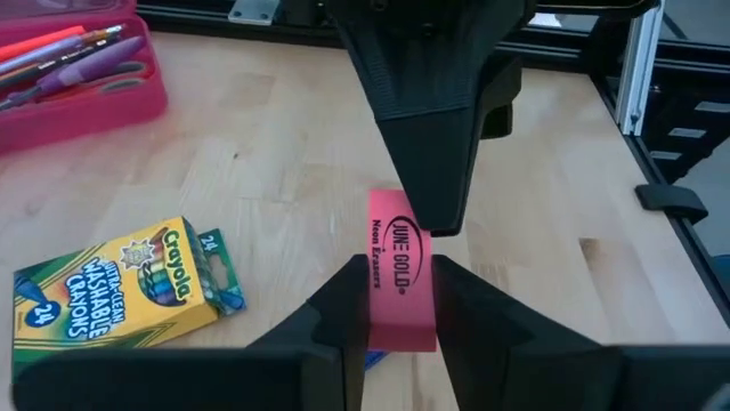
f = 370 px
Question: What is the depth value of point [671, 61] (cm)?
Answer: 46.5 cm

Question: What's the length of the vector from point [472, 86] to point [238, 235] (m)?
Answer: 0.221 m

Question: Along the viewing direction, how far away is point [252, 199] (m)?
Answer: 0.300 m

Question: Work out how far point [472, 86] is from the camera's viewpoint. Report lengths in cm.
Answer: 10.7 cm

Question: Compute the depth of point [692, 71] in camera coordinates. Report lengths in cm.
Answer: 45.2 cm

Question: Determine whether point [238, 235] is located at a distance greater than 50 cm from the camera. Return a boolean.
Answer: False

